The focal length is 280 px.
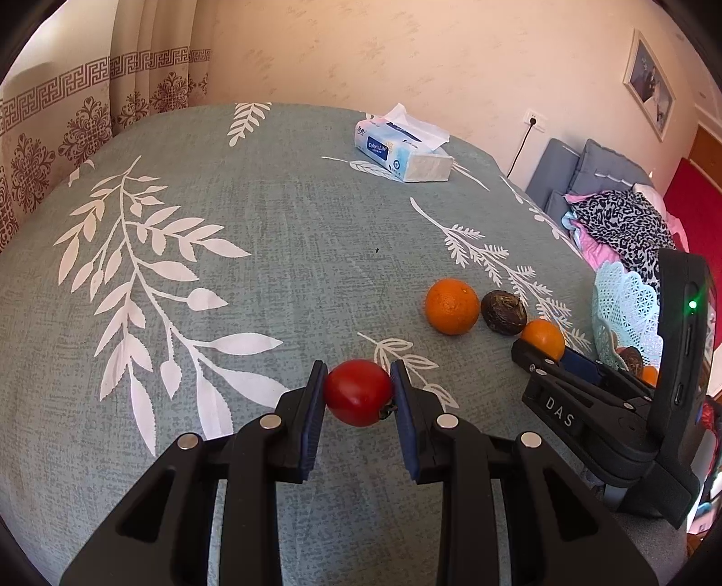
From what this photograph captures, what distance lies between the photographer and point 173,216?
203 millimetres

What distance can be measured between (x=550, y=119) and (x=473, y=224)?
1453 millimetres

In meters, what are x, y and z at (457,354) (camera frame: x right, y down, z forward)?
(0.067, 0.042, 0.182)

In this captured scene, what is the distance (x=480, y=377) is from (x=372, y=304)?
0.092m

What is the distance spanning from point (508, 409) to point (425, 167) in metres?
0.298

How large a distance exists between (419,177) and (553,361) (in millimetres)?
280

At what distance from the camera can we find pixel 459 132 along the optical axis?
1095mm

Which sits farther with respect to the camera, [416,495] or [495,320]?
[495,320]

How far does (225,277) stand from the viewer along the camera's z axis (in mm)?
178

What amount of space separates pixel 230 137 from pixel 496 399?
0.439 meters

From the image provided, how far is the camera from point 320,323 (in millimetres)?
174

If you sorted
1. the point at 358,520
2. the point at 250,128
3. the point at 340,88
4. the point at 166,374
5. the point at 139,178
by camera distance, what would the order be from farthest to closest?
the point at 340,88 → the point at 250,128 → the point at 139,178 → the point at 166,374 → the point at 358,520

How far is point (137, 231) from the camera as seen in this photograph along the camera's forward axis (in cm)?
18.1

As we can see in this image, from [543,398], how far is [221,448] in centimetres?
14.1

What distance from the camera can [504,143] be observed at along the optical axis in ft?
3.793

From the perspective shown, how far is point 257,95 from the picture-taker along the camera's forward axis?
0.818 metres

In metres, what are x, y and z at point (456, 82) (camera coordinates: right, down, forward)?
(0.412, -0.913, 0.904)

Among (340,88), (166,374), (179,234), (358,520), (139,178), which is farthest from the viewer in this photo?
(340,88)

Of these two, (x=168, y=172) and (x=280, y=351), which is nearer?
(x=280, y=351)

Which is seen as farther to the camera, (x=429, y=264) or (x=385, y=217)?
(x=385, y=217)

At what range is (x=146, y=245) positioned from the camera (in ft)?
0.575

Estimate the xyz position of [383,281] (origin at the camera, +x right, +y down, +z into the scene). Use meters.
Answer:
(0.017, -0.009, 0.211)

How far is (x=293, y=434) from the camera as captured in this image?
0.075m
